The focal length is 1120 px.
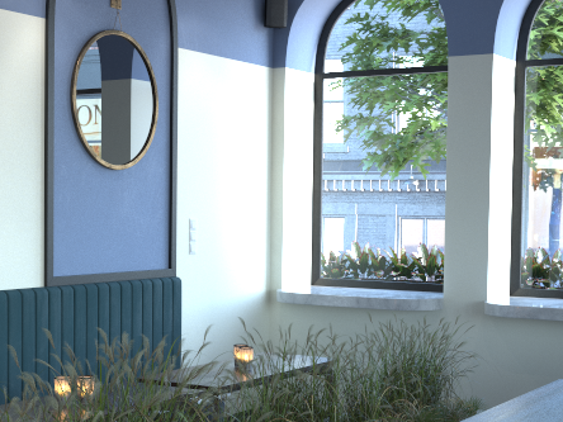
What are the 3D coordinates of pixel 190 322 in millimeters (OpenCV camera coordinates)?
(-626, 770, 7706)

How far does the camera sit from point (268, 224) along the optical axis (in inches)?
339

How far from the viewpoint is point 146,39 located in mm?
7225

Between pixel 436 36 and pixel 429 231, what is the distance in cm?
145

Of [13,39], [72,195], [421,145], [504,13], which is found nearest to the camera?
[13,39]

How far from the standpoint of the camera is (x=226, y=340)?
26.6ft

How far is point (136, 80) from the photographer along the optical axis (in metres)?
7.12

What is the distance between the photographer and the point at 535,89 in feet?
26.8

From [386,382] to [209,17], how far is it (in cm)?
329

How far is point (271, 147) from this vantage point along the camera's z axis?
340 inches

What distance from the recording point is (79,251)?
6.66 m

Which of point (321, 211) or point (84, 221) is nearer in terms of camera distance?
point (84, 221)

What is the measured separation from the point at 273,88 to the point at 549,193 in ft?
7.17

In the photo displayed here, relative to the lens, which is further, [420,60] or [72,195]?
[420,60]

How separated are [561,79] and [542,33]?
36 centimetres

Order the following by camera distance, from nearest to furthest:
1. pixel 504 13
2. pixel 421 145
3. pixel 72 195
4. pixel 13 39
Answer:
pixel 13 39, pixel 72 195, pixel 504 13, pixel 421 145

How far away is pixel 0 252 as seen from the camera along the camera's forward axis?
19.9 feet

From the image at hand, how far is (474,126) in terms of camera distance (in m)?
7.85

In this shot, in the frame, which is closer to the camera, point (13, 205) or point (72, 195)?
point (13, 205)

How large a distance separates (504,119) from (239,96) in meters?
1.88

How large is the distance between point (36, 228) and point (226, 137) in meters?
2.11

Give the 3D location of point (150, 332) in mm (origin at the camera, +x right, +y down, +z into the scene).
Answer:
(-843, 782, 7158)

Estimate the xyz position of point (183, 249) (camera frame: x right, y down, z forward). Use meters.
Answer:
(-0.67, 0.26, 7.61)
